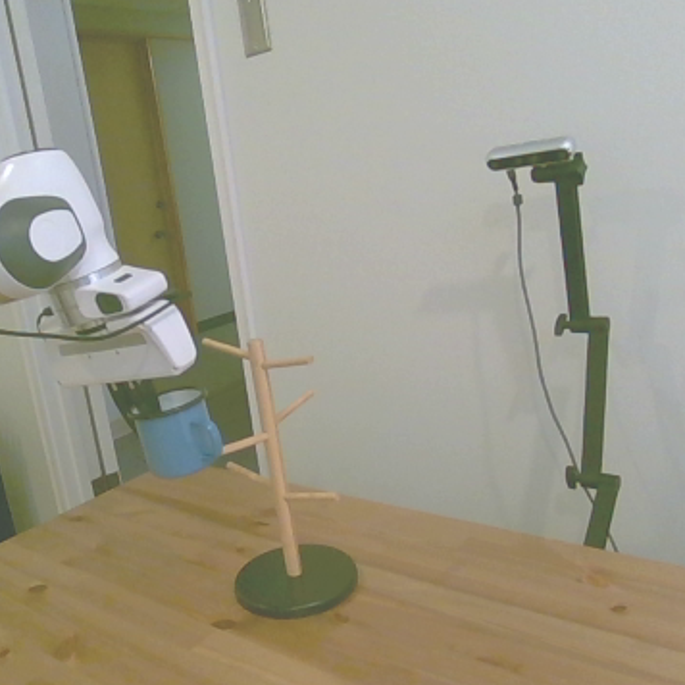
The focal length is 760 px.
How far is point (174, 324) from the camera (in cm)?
78.8
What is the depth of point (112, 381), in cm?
86.0
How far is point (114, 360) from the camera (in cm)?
83.1
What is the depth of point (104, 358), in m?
0.837
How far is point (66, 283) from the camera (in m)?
0.778
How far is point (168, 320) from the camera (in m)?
0.783
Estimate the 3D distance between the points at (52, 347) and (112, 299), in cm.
14.8
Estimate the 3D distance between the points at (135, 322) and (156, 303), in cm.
3.1
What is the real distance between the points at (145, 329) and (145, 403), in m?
0.105
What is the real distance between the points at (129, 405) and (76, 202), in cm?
23.1
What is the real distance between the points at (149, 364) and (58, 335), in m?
0.127
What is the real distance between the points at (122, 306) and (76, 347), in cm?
12.2
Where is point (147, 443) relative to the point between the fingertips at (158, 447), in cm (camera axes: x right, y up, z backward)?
-1.2, 0.5, 1.0
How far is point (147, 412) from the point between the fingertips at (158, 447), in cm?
5.5
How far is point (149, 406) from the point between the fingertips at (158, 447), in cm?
5.9
